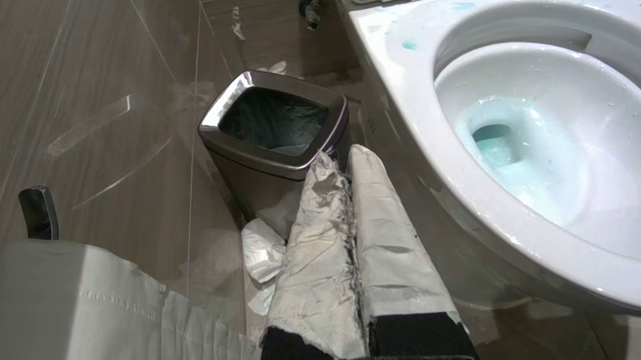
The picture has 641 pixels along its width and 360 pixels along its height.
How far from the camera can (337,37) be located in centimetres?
104.0

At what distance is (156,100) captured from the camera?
0.530 m

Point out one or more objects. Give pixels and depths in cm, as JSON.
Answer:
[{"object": "waste bin", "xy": [274, 122], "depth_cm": 75.5}]

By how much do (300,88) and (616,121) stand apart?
1.493 feet

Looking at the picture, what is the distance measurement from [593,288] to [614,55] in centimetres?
36.5

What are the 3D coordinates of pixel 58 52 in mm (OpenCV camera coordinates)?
(-218, -106, 331)

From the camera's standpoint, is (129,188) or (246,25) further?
(246,25)

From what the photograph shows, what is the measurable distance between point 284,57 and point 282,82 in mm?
405

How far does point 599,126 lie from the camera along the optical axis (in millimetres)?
555

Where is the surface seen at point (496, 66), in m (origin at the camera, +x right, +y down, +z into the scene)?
(0.249, -0.160, 0.581)

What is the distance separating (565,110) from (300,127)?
0.413 meters

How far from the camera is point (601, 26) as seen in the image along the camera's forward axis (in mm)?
531

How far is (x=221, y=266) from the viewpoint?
63.5cm

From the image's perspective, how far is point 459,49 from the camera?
0.562 metres

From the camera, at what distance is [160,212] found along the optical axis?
1.479 ft

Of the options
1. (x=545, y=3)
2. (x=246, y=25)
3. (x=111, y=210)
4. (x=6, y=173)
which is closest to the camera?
(x=6, y=173)

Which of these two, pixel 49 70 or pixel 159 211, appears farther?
pixel 159 211

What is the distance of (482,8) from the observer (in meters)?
0.538
